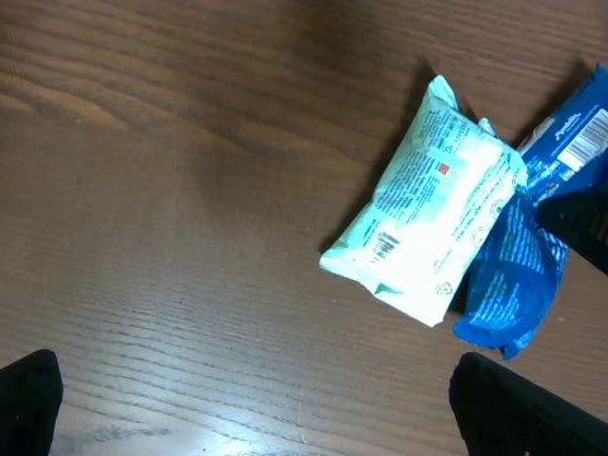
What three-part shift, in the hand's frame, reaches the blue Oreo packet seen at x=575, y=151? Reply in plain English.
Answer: The fingertips need to go 19.8 centimetres right, 0.5 centimetres up and 17.5 centimetres forward.
